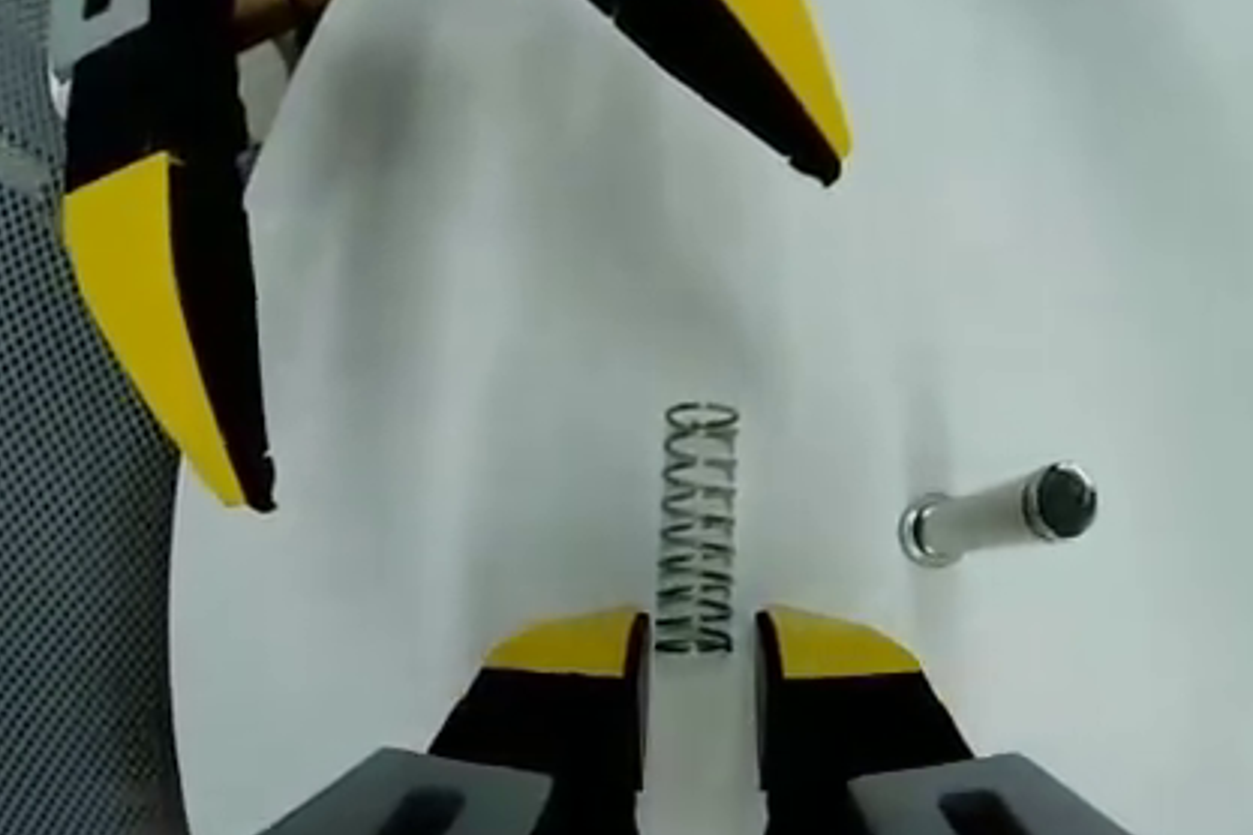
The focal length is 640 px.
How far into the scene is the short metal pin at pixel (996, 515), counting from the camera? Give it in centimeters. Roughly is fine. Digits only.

9

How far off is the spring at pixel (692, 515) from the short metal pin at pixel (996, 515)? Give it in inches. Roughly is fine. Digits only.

3

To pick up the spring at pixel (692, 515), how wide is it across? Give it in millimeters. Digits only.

16

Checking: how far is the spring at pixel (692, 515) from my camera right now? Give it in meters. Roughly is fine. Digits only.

0.13

